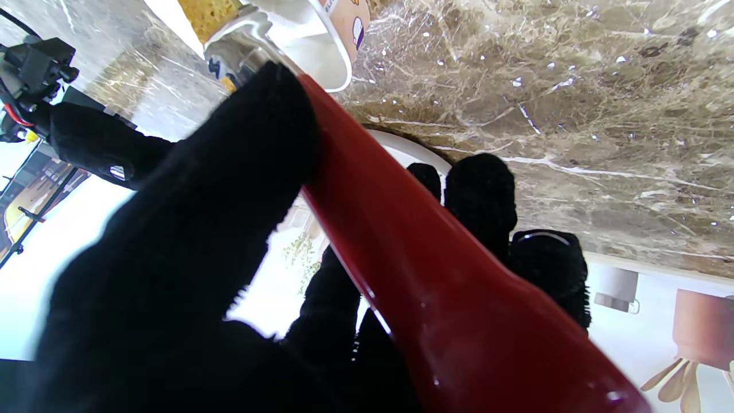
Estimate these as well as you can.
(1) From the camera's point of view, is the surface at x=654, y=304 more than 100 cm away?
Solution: No
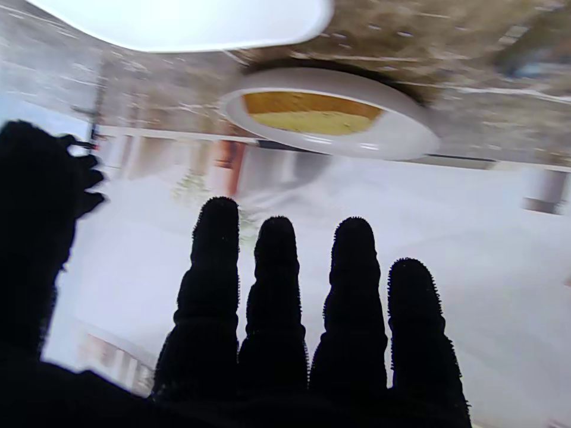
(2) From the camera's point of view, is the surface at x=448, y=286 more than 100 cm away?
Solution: No
